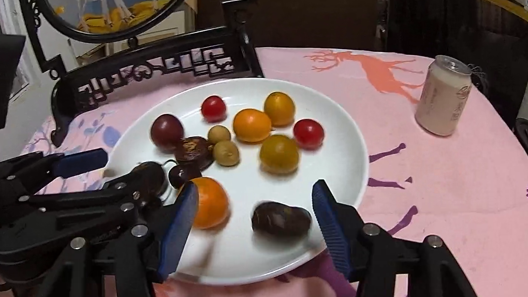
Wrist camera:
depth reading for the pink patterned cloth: 0.16 m
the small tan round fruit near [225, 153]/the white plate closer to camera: the white plate
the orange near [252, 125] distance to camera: 0.23 m
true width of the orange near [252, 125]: 0.04 m
